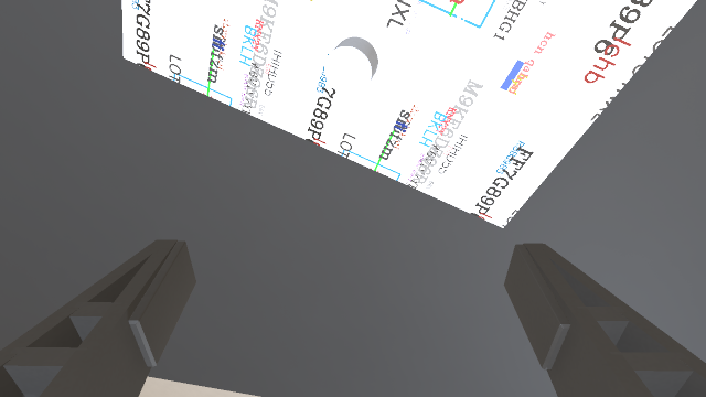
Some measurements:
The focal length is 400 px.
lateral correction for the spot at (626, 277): 173 mm right.
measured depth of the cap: 163 mm.
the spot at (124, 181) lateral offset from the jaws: 178 mm left.
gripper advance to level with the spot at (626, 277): 112 mm.
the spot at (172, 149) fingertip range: 225 mm.
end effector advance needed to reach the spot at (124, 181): 194 mm.
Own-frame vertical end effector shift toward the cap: Up.
